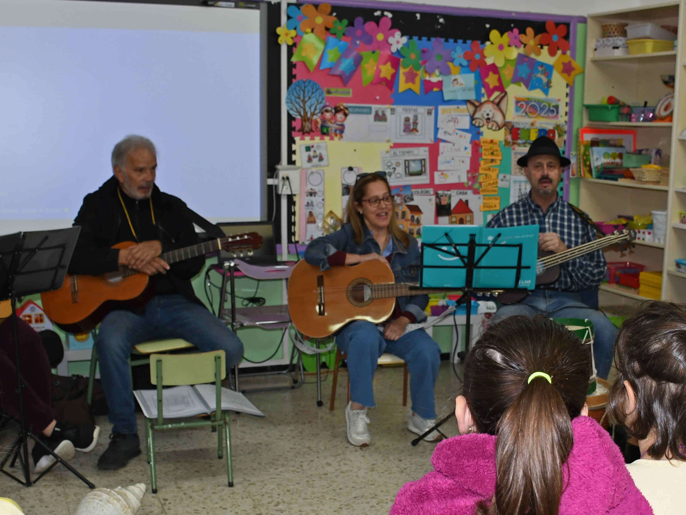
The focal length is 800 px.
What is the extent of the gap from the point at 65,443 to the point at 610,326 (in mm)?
2411

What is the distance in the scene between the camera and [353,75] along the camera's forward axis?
14.5 feet

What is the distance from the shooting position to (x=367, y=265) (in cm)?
366

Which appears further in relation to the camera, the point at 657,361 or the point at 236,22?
the point at 236,22

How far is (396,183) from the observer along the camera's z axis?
4591mm

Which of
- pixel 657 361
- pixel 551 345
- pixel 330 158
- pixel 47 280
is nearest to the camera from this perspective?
pixel 551 345

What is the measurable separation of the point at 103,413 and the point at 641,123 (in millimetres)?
3352

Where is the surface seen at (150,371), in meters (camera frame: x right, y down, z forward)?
(-0.85, 0.50, 3.50)

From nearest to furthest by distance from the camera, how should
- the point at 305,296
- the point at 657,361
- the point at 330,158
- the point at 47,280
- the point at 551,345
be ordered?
the point at 551,345 < the point at 657,361 < the point at 47,280 < the point at 305,296 < the point at 330,158

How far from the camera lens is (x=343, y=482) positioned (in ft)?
10.3

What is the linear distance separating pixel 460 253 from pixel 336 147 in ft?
4.56

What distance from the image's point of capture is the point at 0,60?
12.6ft

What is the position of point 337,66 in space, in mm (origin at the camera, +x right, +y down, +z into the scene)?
(-29, -1042, 4354)

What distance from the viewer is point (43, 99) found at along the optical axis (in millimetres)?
3916

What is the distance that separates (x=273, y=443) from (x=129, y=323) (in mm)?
826

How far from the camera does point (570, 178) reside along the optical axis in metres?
5.02

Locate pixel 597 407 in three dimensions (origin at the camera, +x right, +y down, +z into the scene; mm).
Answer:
(887, 523, 2773)

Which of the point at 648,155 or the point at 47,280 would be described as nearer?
the point at 47,280

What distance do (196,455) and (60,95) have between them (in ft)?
6.20

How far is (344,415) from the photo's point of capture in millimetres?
3935

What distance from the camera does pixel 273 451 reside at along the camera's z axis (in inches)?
136

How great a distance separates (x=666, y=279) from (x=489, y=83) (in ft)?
4.96

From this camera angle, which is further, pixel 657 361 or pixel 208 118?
pixel 208 118
